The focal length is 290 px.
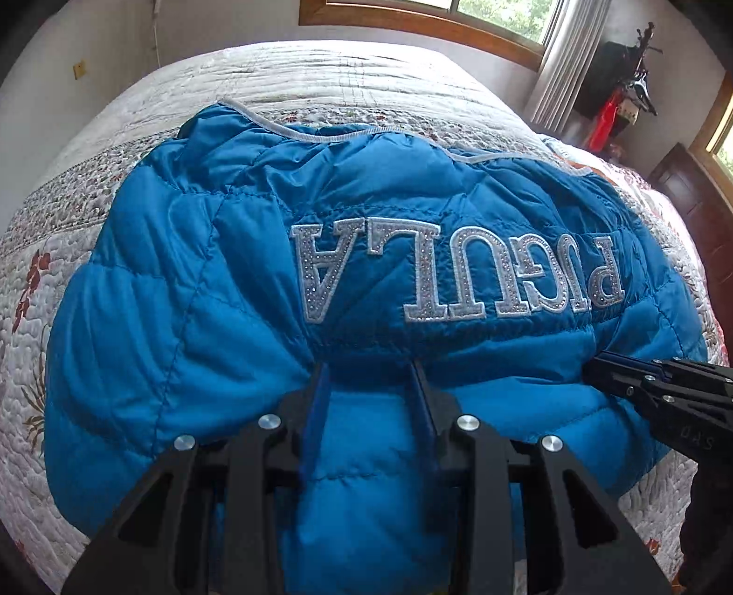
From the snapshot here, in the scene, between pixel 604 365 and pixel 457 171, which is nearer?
pixel 604 365

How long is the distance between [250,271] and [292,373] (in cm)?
4.9

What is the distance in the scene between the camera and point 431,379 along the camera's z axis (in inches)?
4.85

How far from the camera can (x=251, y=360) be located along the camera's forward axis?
106mm

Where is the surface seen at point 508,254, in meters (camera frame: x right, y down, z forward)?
(0.076, -0.023, 0.140)

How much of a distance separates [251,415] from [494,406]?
0.10m

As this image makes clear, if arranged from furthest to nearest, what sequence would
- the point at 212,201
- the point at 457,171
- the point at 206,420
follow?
the point at 457,171, the point at 212,201, the point at 206,420

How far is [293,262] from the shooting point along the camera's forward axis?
13.0 cm

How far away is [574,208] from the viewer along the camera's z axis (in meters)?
0.17

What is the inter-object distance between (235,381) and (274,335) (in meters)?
0.03

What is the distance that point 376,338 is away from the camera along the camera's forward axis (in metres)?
0.12

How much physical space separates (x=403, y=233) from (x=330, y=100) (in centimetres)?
27.7

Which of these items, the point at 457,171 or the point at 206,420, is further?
the point at 457,171

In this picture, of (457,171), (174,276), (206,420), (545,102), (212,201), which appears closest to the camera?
(206,420)

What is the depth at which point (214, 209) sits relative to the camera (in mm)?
133

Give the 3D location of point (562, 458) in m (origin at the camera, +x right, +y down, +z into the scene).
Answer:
(0.055, 0.045, 0.057)

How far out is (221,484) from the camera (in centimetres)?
6.2

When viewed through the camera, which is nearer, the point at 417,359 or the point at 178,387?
the point at 178,387

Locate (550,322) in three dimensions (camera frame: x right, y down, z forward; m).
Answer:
(0.096, 0.013, 0.128)

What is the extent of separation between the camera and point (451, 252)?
136mm

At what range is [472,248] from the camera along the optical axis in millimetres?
139

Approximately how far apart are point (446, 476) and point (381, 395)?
57 millimetres

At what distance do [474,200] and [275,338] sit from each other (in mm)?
138
